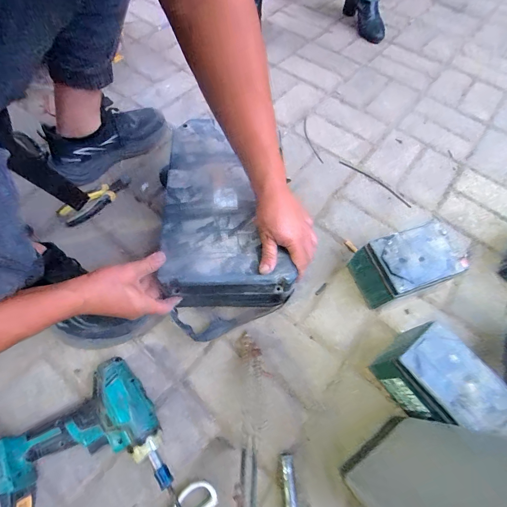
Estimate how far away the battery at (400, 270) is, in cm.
50.1
